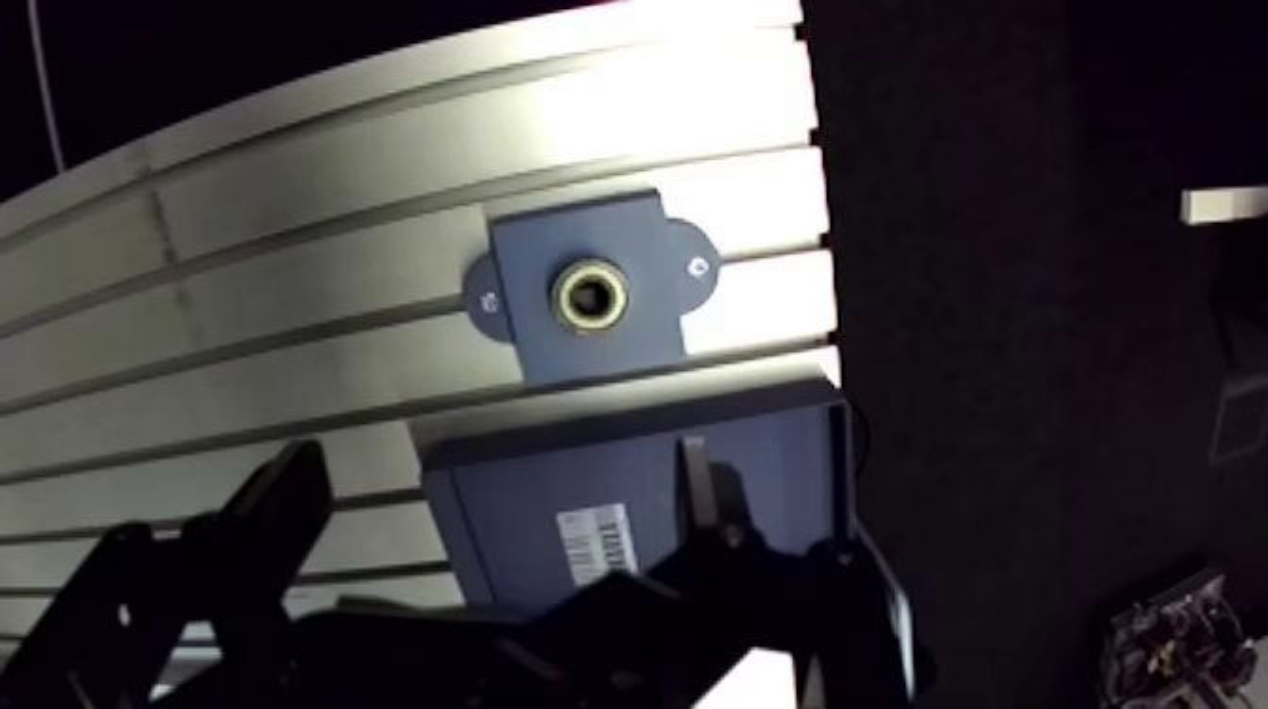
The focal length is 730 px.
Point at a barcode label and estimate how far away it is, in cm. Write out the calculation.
Pixel: (597, 538)
Endpoints: (565, 550), (630, 534)
Size in pixels = √((630 − 565)² + (550 − 534)²) = 67 px
True size ≈ 3.6 cm
Depth = focal length × true size / size in pixels = 730 × 3.6 / 67 = 39.2 cm
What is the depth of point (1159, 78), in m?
1.15
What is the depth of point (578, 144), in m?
0.31
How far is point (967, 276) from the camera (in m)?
1.32
